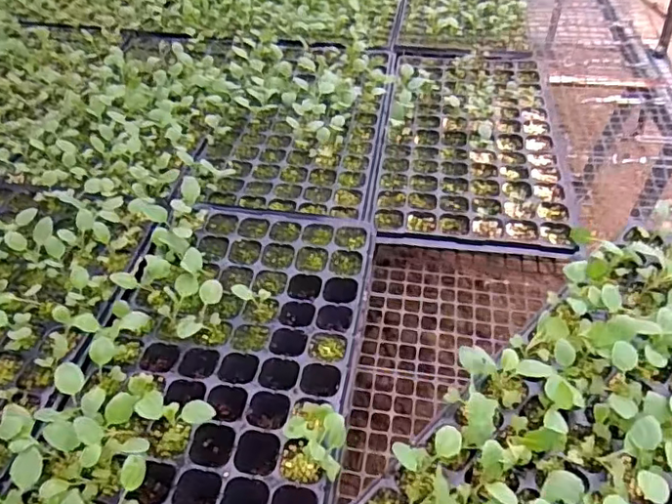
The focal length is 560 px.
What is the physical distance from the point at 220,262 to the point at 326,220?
5.88 inches

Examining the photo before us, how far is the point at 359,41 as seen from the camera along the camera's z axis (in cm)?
102.0

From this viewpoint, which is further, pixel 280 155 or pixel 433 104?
pixel 433 104

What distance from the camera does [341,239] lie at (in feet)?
2.306

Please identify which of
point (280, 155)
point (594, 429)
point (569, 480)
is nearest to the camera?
point (569, 480)

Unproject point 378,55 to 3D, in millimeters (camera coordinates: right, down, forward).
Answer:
(80, -372, 1055)

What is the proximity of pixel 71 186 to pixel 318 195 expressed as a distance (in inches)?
13.55

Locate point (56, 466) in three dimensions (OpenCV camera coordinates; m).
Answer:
(-0.251, 0.192, 0.493)

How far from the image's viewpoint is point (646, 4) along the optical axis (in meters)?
2.085

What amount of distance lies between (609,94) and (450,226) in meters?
0.487

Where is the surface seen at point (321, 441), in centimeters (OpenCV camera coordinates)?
(-1.3, 16.7, 49.1)

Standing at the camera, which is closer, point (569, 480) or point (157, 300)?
point (569, 480)

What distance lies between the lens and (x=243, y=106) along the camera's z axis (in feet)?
2.916

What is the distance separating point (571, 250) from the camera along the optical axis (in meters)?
0.696

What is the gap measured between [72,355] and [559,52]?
1014 mm

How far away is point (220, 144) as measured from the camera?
34.00 inches

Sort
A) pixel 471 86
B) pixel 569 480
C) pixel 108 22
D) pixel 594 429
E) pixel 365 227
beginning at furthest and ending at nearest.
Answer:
1. pixel 108 22
2. pixel 471 86
3. pixel 365 227
4. pixel 594 429
5. pixel 569 480

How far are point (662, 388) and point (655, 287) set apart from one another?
12.2 centimetres

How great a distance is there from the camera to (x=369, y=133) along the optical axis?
89.1cm

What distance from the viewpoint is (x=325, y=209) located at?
75.2cm

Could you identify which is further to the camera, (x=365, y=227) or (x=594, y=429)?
(x=365, y=227)

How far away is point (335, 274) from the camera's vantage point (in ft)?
2.195

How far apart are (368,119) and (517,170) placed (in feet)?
0.832
